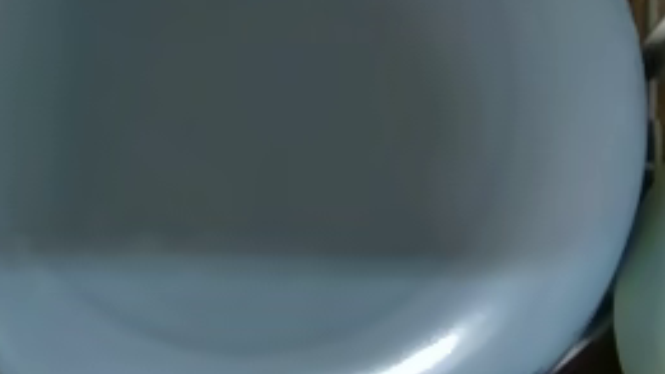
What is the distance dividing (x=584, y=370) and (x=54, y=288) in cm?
16.1

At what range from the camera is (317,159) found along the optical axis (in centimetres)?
17.9

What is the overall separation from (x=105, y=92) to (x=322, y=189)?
52 mm

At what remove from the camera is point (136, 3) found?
184 mm

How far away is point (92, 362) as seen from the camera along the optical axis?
182mm

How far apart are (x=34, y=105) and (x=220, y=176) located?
0.04 metres

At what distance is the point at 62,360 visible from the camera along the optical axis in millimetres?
184

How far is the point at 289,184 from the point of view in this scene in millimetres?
179

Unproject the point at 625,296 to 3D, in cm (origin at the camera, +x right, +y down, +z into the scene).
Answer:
(7.6, 2.8, 21.2)

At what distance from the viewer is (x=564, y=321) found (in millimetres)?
188

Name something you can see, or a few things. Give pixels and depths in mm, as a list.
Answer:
- dark blue plate (271,100): 180 mm

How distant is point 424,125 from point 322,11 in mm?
34

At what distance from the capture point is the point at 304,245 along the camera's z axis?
178 mm

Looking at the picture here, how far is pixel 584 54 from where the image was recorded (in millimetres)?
183

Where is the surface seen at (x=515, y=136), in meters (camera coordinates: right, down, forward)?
(0.040, -0.011, 0.178)
